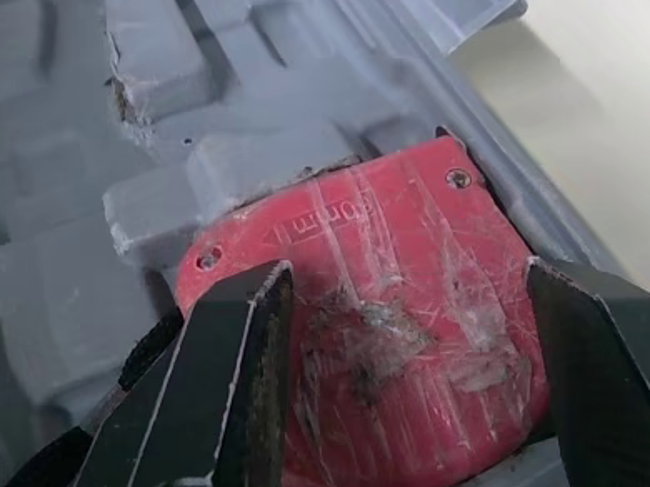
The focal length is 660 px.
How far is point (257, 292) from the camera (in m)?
0.09
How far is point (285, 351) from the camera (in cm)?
9.9
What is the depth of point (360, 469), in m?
0.09
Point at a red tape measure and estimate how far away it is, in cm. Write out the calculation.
Position in the image: (370, 271)
Endpoints: (301, 181), (466, 479)
Span in the image = √((466 - 301)² + (479 - 181)²) = 341 px
Real span ≈ 5.5 cm
Distance from the camera = focal length × real span / span in the image = 660 × 5.5 / 341 = 10.6 cm
